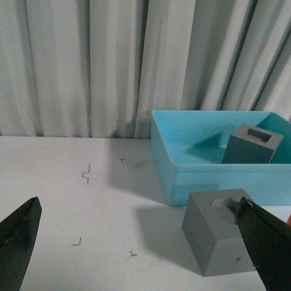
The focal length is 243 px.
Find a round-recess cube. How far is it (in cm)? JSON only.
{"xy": [219, 238], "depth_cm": 29.9}
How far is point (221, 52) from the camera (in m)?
0.548
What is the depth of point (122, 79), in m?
0.580
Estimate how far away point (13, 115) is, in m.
0.628
